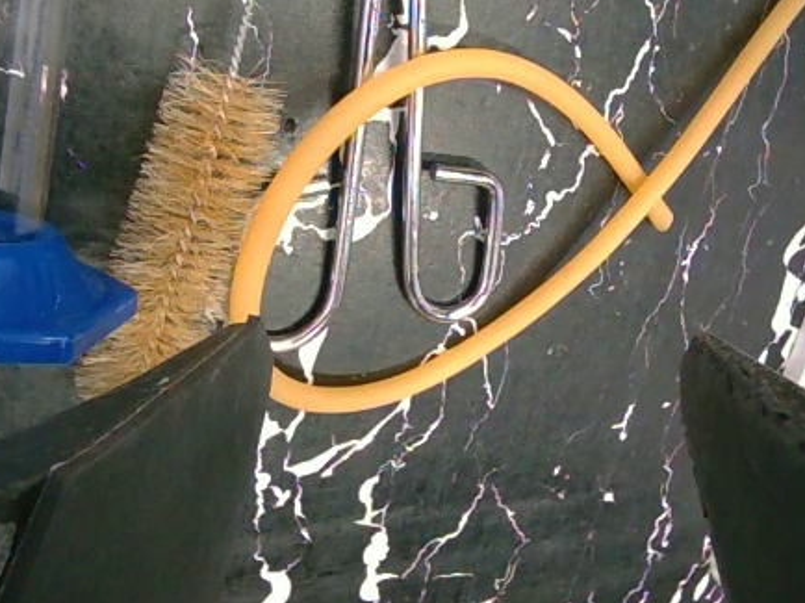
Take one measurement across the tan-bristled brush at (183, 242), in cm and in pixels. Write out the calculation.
Physical span ~ 2.5 cm
Edge pixels: (124, 223), (235, 259)
Span in the image = sqrt((235 - 124)**2 + (259 - 223)**2) = 117 px
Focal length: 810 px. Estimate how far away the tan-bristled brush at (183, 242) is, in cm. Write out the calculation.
Depth = focal length * physical span / span in the image = 810 * 2.5 / 117 = 17.3 cm
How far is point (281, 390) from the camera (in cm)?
21.3
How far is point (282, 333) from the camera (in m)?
0.217
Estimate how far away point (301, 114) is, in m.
0.197
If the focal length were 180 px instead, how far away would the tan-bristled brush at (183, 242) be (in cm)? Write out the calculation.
Depth = focal length * physical span / span in the image = 180 * 2.5 / 117 = 3.8 cm
